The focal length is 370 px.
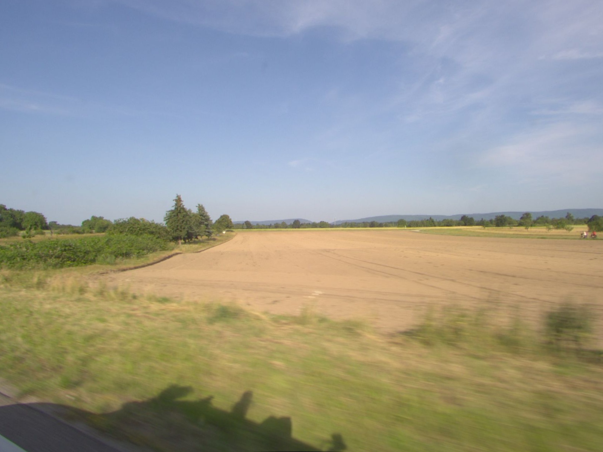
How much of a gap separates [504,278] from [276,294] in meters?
10.8

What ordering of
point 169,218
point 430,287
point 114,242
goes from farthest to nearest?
1. point 169,218
2. point 114,242
3. point 430,287

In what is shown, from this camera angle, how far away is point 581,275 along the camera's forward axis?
55.6ft

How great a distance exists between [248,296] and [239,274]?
7.87 metres

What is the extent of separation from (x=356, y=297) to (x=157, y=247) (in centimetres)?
3296

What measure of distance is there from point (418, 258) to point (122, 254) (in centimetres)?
2511

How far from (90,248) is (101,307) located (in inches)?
912

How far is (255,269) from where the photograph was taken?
23.7 meters

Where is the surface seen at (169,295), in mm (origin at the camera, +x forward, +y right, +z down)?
(13628, -4888, 2483)

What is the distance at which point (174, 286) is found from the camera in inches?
646

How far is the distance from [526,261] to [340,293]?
18995 millimetres

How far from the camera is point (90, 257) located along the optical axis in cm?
2617

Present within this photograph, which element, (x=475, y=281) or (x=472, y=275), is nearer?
(x=475, y=281)

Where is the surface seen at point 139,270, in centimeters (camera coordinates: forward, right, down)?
(2665, -1178, 307)

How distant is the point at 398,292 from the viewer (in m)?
13.2

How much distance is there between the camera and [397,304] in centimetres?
1081

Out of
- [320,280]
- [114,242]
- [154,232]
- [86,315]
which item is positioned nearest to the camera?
[86,315]

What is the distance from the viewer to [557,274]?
17.7 meters

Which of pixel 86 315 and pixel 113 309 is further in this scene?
pixel 113 309

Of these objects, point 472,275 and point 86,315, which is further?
point 472,275

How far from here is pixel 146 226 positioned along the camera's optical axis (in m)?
46.7

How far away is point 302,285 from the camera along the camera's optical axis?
1511cm

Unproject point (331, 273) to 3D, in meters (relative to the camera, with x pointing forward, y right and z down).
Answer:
(19.86, 1.62, 2.46)
